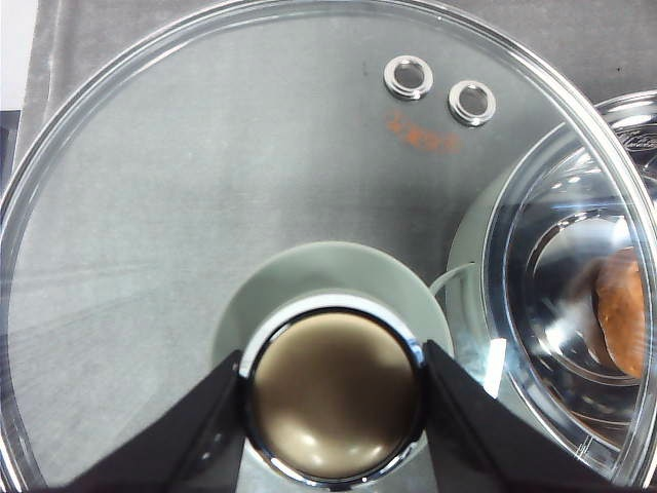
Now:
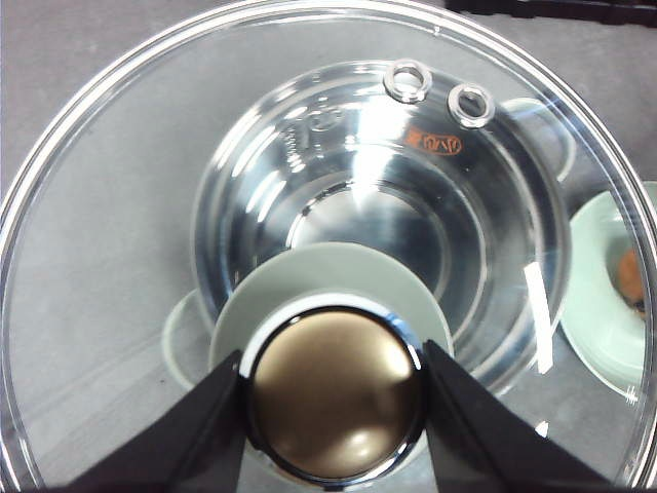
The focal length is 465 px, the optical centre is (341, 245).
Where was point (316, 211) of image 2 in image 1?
[576, 227]
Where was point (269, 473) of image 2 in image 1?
on the gripper
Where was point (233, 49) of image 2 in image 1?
[534, 35]
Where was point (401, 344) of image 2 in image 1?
moved
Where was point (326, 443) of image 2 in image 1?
moved
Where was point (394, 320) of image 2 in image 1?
moved
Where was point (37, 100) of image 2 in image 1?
[332, 27]
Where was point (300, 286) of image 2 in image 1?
moved
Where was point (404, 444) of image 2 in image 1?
on the gripper
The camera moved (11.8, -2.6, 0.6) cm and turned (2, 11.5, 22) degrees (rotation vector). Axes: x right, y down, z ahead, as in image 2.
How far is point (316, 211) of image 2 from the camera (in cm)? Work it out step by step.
In image 1: (576, 227)
Lens distortion: small
Without the rotation = (576, 227) rotated by (-2, -11.5, -22) degrees = (451, 180)
Parallax in x = 451 - 316 = 135 px
Pixels from centre = 451 - 341 = 110 px
Depth = (focal length · move right - pixels from centre · move ahead) / parallax = (465 · 11.8 - 110 · 0.6) / 135 = (5487 - 66) / 135 = 5421 / 135 = 40.2 cm
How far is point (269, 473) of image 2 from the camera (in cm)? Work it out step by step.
In image 1: it moves with the camera, so can't triangulate
Depth by eye ≈ 8.4 cm
